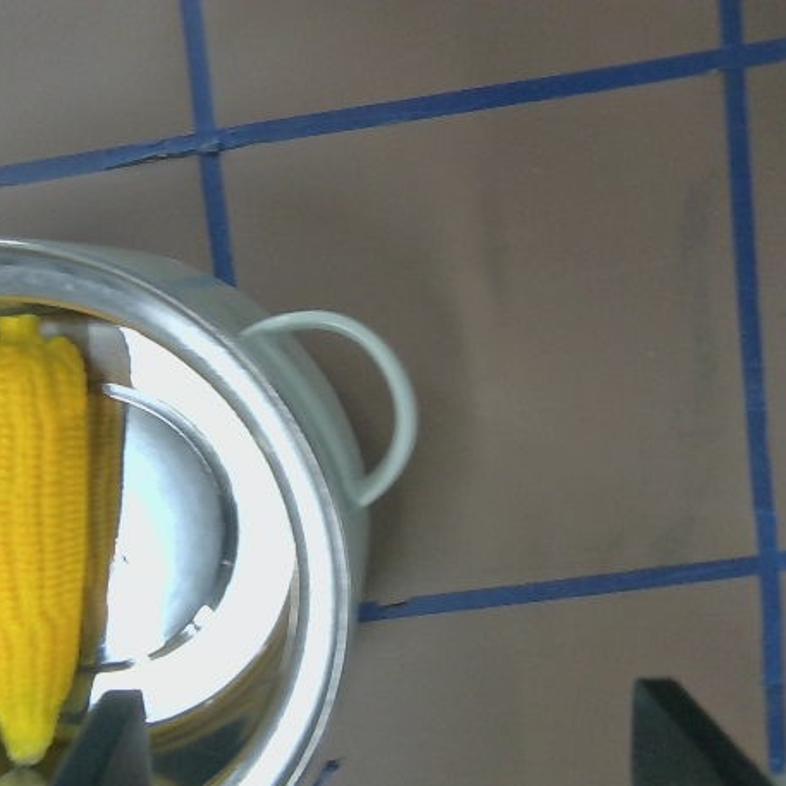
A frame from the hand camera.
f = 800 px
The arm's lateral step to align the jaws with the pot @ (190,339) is 6 centimeters left.
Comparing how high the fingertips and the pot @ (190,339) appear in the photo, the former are lower.
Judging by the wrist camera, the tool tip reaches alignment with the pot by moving up.
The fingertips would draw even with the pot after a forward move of 10 centimeters.
